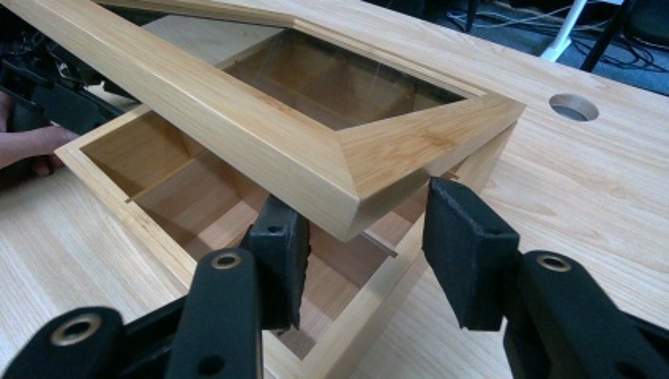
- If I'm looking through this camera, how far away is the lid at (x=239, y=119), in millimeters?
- Around 100 mm.
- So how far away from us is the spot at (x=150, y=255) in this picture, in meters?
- Around 0.262 m.
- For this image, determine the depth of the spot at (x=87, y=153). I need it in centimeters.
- Around 23.6 cm.
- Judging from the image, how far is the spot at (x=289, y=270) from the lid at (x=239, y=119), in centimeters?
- Around 4.9 cm.
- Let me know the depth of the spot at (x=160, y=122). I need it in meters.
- Around 0.266 m.
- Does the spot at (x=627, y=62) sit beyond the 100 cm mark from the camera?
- Yes.
